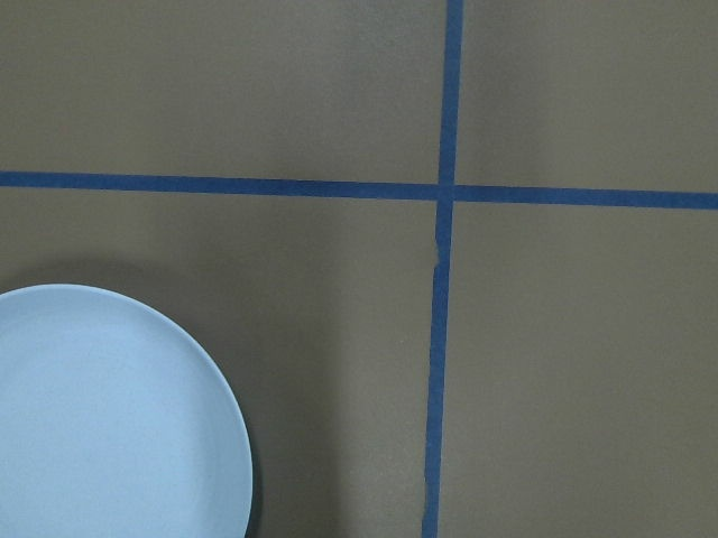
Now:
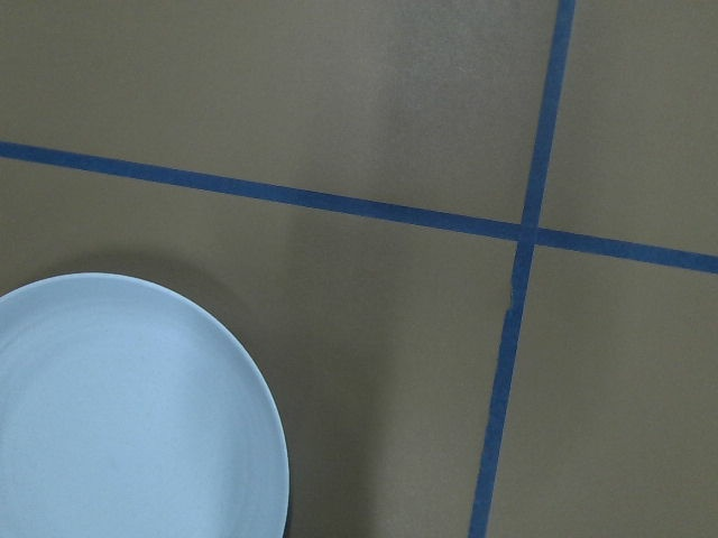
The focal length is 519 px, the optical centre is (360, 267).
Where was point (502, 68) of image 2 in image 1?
[402, 37]
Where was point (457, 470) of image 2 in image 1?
[407, 418]
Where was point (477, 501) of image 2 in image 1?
[429, 444]
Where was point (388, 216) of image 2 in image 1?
[314, 193]
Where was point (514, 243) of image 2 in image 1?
[434, 203]
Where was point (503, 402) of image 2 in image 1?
[442, 352]
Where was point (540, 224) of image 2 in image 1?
[456, 181]
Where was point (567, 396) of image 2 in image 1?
[499, 337]
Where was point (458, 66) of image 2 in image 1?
[360, 40]
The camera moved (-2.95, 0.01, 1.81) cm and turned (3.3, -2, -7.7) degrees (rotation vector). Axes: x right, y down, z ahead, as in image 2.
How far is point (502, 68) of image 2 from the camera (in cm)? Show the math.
Match in image 1: (402, 37)
Lens distortion: small
With the camera's turn undone = (402, 37) rotated by (-3.3, 2, 7.7) degrees = (447, 80)
Parallax in x = 447 − 502 = -55 px
Pixels from centre = 447 − 360 = 87 px
Depth = (focal length × move right − pixels from centre × move ahead) / parallax = (519 × (-2.95) − 87 × 1.81) / (-55) = (-1531.05 − 157.47) / (-55) = -1688.52 / (-55) = 30.7 cm
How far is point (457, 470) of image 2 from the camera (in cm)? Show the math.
Match in image 1: (407, 418)
Lens distortion: small
With the camera's turn undone = (407, 418) rotated by (-3.3, 2, 7.7) degrees = (403, 458)
Parallax in x = 403 − 457 = -54 px
Pixels from centre = 403 − 360 = 43 px
Depth = (focal length × move right − pixels from centre × move ahead) / parallax = (519 × (-2.95) − 43 × 1.81) / (-54) = (-1531.05 − 77.83) / (-54) = -1608.88 / (-54) = 29.8 cm
